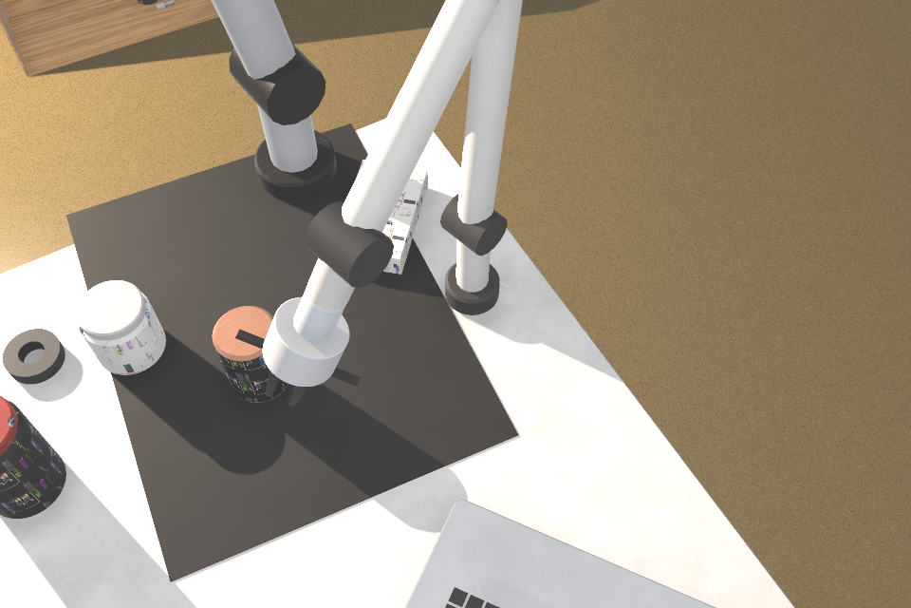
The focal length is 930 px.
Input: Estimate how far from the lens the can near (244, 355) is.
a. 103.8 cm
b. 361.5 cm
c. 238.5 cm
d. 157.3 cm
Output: a
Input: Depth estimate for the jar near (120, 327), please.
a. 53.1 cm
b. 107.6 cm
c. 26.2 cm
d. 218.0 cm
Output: b
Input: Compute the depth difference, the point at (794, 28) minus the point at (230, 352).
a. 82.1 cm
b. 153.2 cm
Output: b
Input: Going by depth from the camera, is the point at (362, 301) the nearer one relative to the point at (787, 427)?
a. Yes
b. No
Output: a
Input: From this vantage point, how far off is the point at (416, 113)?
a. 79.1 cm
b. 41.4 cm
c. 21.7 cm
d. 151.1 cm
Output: a
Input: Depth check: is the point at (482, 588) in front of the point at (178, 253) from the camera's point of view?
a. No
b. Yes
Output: b
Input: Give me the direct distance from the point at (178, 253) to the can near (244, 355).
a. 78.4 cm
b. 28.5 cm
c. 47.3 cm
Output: b
